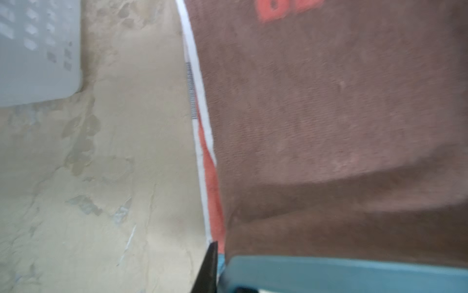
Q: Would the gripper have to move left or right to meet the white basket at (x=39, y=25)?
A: left
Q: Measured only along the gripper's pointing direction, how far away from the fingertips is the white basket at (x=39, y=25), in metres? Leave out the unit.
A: 0.080
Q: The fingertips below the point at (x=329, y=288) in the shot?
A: no
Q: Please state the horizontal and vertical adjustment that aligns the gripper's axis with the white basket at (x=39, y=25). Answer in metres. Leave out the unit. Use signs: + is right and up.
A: (-0.131, 0.105)
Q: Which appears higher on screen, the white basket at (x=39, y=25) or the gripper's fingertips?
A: the white basket at (x=39, y=25)
